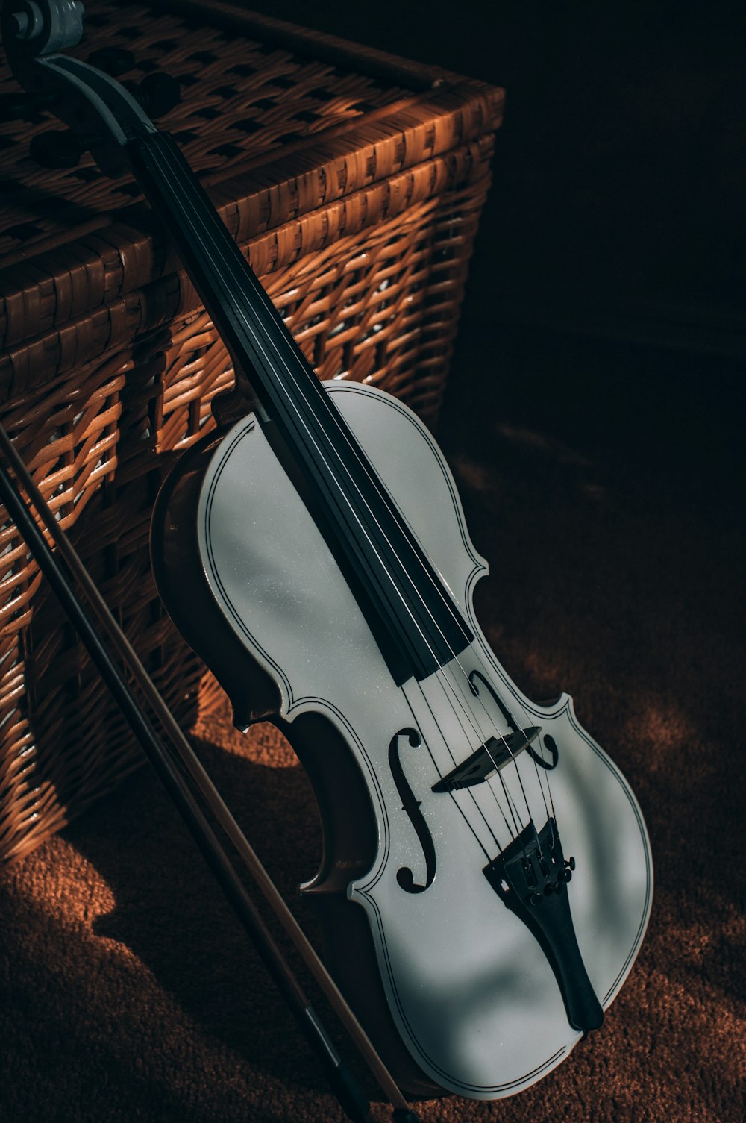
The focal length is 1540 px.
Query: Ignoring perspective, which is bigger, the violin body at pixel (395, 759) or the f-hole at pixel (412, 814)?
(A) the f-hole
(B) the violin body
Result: B
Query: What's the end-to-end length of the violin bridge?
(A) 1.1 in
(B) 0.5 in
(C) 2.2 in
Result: C
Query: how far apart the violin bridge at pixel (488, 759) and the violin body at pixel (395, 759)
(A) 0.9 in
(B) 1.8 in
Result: B
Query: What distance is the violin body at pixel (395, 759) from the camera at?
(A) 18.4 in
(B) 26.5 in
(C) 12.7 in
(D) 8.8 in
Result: B
